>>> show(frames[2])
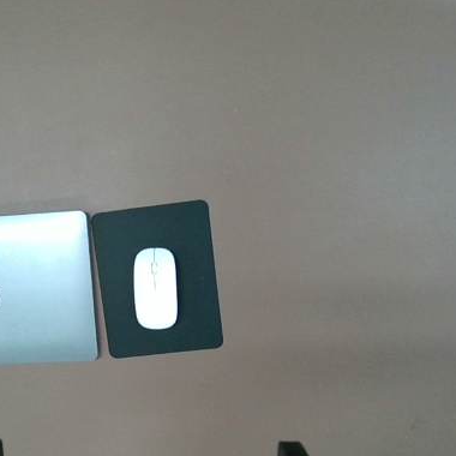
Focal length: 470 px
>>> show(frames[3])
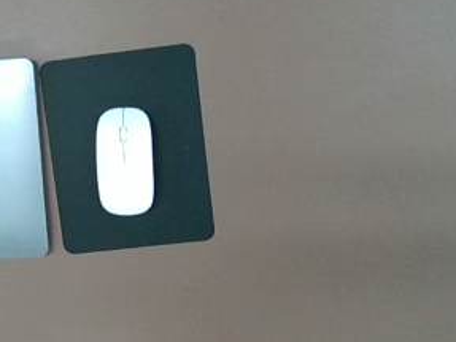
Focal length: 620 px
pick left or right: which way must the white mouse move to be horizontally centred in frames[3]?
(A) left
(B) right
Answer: B
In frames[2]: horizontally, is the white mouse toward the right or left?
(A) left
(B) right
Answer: A
